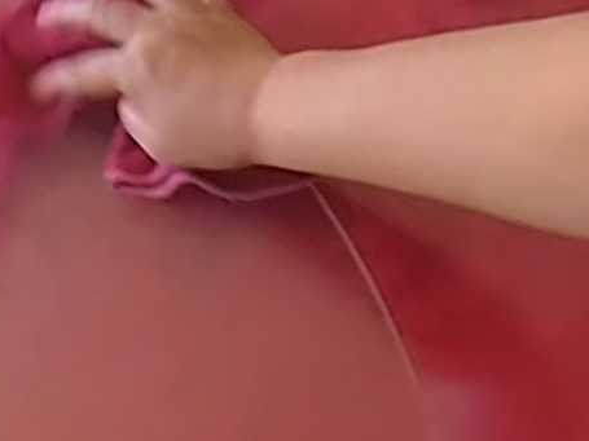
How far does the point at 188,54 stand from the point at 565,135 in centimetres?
22.1

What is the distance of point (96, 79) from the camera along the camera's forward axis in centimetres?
54.1

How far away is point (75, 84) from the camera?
54.8 cm

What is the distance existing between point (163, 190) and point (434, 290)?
170mm

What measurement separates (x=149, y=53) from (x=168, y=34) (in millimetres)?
16

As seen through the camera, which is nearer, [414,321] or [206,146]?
[206,146]

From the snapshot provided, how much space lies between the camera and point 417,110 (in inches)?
16.58

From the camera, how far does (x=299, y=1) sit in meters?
0.673

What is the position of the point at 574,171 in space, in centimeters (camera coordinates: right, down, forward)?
(11.0, -2.0, 39.1)

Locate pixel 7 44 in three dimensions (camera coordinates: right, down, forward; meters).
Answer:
(-0.164, -0.100, 0.552)

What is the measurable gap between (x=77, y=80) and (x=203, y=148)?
0.290ft

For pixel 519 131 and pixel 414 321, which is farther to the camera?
pixel 414 321

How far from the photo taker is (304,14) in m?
0.672

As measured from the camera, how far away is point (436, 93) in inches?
16.27

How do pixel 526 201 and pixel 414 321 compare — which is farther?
pixel 414 321

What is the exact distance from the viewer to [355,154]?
45.5cm

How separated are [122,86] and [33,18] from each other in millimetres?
88

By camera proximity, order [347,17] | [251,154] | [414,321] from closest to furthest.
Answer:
[251,154]
[414,321]
[347,17]

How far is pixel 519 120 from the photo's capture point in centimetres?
38.9

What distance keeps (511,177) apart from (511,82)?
43 mm

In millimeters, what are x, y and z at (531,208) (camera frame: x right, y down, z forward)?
(100, -5, 418)

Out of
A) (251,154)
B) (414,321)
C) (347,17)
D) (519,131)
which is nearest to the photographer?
(519,131)

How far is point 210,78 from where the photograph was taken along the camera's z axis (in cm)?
51.9
